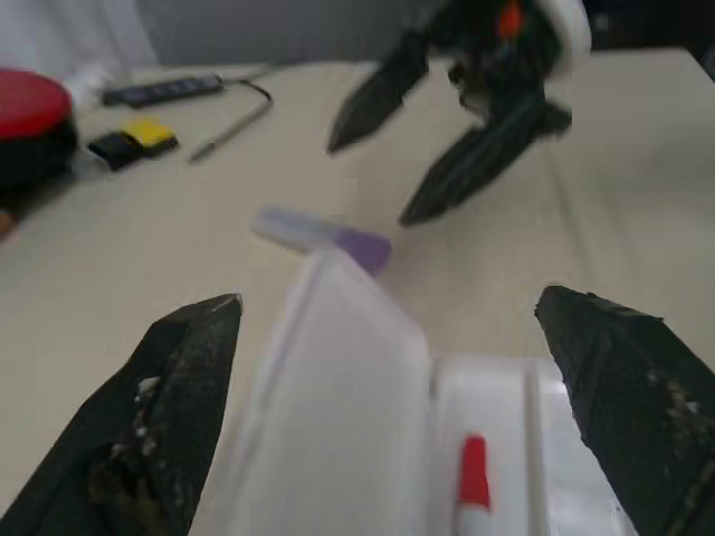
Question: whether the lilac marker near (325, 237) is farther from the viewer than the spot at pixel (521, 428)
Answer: yes

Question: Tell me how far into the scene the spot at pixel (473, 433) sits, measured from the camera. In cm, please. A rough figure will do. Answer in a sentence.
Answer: The camera is separated from the spot at pixel (473, 433) by 21 centimeters.

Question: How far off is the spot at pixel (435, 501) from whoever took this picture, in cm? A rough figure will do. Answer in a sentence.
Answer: The spot at pixel (435, 501) is at a depth of 19 centimeters.

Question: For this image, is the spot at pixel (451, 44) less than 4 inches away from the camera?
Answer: no

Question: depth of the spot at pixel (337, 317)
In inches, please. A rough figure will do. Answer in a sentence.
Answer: The distance from the camera to the spot at pixel (337, 317) is 7 inches.

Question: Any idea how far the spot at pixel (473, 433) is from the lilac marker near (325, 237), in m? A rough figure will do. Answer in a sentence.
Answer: The lilac marker near (325, 237) lies at a distance from the spot at pixel (473, 433) of about 0.17 meters.

